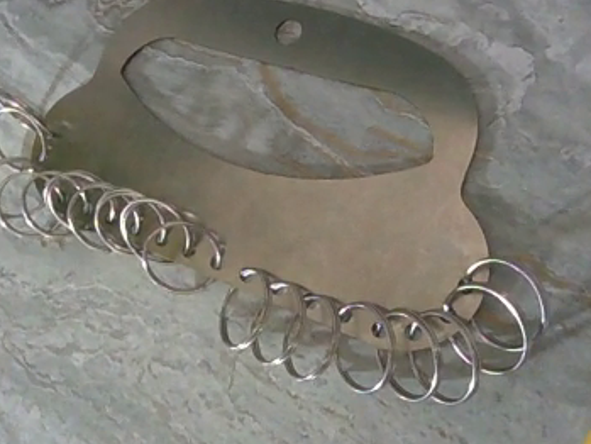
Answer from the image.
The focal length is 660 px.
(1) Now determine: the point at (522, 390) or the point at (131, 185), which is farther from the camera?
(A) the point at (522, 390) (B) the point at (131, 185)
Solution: (B) the point at (131, 185)
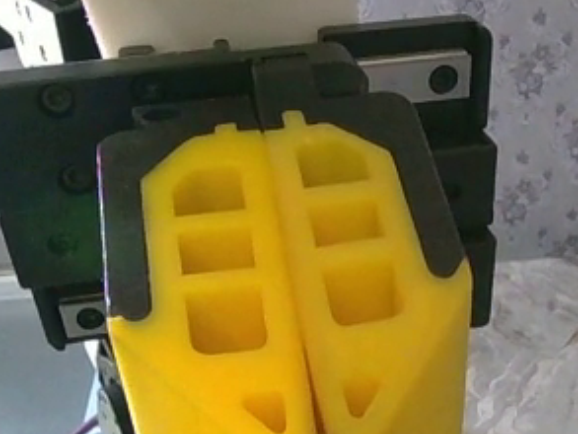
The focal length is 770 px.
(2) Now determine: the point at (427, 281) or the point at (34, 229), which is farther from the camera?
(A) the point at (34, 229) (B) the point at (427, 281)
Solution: (A) the point at (34, 229)
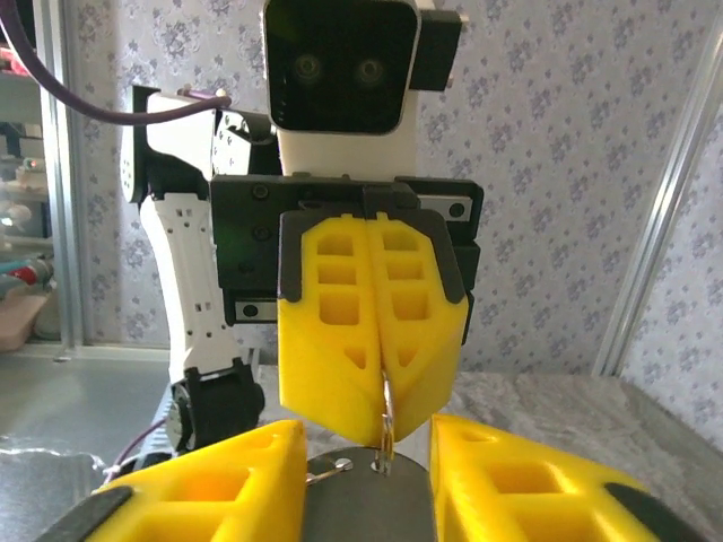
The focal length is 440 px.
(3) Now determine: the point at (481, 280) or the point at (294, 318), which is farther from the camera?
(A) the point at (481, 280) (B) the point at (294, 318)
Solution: (A) the point at (481, 280)
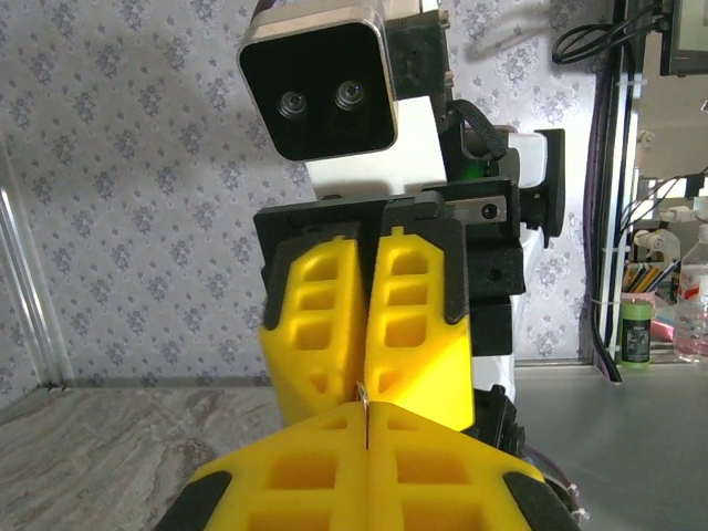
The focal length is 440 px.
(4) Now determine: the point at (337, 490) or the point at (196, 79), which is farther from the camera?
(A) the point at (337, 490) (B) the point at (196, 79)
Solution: (B) the point at (196, 79)
